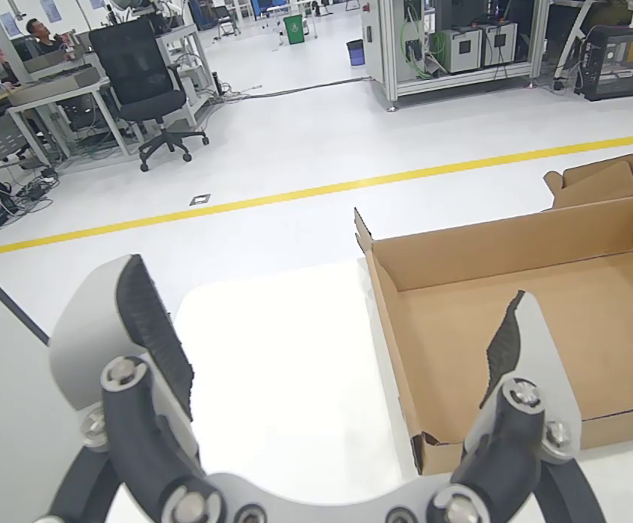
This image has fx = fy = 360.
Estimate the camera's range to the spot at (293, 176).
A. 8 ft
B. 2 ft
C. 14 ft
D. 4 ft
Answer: A. 8 ft
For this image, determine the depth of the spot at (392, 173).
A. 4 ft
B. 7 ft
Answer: B. 7 ft
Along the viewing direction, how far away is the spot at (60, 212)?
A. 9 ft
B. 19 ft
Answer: A. 9 ft
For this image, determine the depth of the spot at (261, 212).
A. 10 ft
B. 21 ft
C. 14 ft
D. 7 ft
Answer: D. 7 ft
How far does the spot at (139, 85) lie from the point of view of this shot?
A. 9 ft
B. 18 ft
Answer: A. 9 ft
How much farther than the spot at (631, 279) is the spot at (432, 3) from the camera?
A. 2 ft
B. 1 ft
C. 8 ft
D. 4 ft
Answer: C. 8 ft
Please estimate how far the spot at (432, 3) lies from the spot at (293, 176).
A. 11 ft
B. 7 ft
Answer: B. 7 ft
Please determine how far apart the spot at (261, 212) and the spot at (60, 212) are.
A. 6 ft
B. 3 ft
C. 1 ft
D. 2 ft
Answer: A. 6 ft
